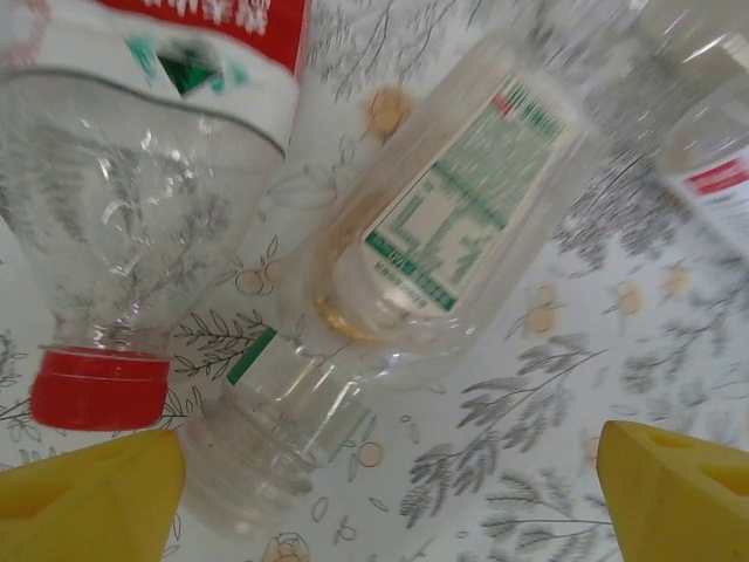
1. From the wrist camera, does the red label near x=279, y=29 show up left or right of the gripper?
Left, no doubt.
2. From the wrist camera, does the green-and-white label near x=434, y=234 show up left or right of the gripper?
Right, no doubt.
